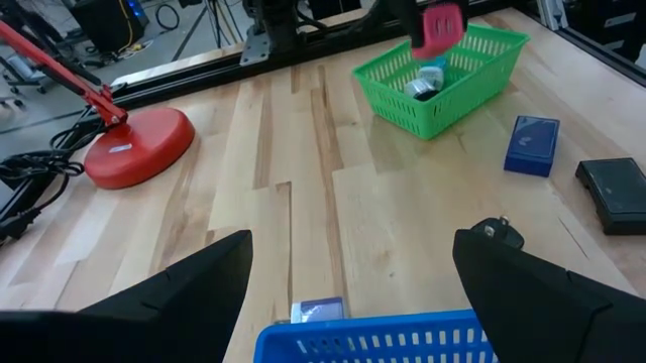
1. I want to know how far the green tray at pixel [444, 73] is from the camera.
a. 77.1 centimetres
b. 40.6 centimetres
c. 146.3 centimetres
b
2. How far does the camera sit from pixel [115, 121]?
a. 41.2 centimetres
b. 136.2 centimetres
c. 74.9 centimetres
a
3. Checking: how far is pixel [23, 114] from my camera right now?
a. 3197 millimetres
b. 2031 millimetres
a
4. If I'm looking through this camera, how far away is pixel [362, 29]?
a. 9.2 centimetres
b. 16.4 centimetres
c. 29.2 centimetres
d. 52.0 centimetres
d
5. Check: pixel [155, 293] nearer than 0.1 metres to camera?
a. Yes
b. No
a
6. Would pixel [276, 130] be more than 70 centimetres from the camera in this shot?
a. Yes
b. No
b
